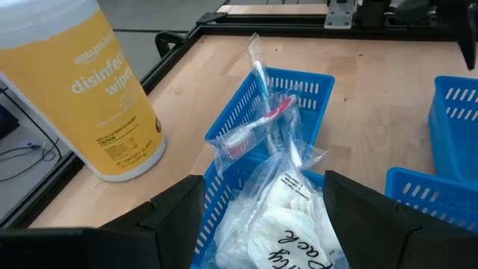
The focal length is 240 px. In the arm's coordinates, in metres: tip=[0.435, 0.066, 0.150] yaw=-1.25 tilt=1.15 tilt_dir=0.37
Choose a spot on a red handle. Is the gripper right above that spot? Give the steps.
Red handle: pixel (270, 114)
Going straight down, the gripper lands at: (270, 253)
Error right in the picture ~ 0.014 m
Error up in the picture ~ 0.156 m
Picture right, in the arm's axes = (cos(yaw), sin(yaw)) = (cos(-1.25), sin(-1.25)) = (0.315, -0.949)
Picture up, in the arm's axes = (-sin(yaw), cos(yaw)) = (0.949, 0.315)
Move = error right * picture right + error up * picture up = 0.014 * (0.315, -0.949) + 0.156 * (0.949, 0.315) = (0.152, 0.036) m
New position = tip + move = (0.435, 0.066) + (0.152, 0.036) = (0.587, 0.102) m
Length of the move = sqrt(0.152**2 + 0.036**2) = 0.156 m
Lined up (within 0.02 m)? 0.156 >= 0.02, so no
